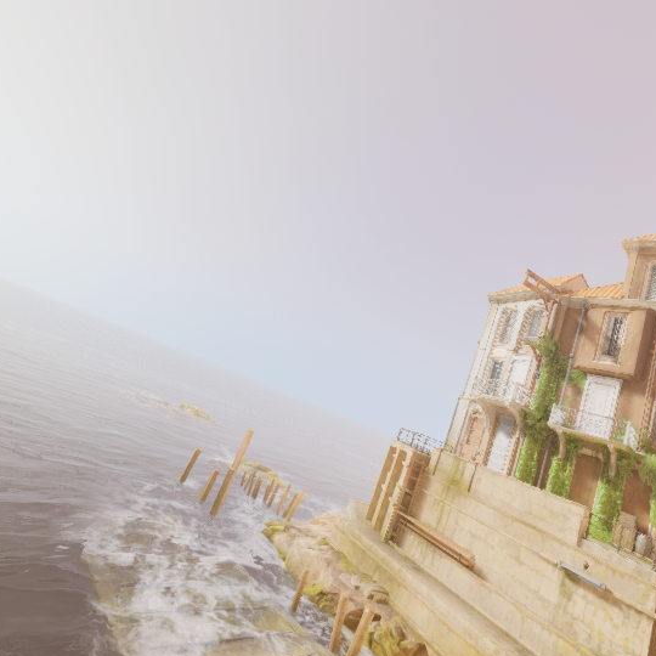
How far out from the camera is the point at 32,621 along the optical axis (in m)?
12.8

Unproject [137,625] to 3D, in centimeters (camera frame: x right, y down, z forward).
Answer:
(-595, 932, 1290)

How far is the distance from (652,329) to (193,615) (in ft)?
84.2

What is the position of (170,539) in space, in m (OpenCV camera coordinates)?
(-7.73, 10.44, 20.02)

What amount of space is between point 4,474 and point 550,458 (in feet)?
96.0

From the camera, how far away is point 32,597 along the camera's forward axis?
543 inches

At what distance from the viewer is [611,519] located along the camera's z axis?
18.9 metres

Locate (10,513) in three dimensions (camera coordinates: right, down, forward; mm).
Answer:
(-13926, 8109, 18016)

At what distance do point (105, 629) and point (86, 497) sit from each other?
11.7 metres

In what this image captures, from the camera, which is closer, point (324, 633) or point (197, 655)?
point (197, 655)

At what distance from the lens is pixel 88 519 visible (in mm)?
20077

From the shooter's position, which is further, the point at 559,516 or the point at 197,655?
the point at 559,516

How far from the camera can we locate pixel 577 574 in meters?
14.5

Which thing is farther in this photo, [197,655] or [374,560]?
[374,560]

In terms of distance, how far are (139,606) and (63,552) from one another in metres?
5.34

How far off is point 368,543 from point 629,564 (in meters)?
11.4

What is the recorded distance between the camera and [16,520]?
57.9 ft

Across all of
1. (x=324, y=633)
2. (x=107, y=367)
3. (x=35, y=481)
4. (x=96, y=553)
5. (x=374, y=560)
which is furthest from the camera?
(x=107, y=367)

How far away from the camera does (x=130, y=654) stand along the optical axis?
11.6 metres

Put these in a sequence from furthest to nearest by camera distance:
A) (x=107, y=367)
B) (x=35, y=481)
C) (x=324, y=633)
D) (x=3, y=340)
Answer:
(x=107, y=367) > (x=3, y=340) > (x=35, y=481) > (x=324, y=633)

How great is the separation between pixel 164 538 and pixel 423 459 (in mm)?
14072

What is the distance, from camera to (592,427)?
2101 cm

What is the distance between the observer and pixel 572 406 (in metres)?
22.1
